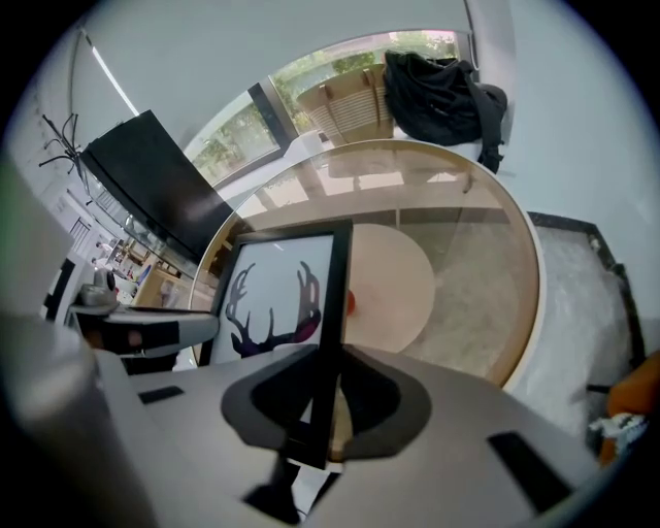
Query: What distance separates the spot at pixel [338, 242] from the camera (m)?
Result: 0.135 meters
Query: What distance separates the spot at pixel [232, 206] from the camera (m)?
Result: 0.777 meters
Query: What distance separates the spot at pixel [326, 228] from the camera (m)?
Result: 0.143 meters
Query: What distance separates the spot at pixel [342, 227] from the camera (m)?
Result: 0.140 meters
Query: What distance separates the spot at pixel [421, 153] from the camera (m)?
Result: 0.276 meters
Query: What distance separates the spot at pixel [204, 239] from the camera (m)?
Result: 0.654 meters
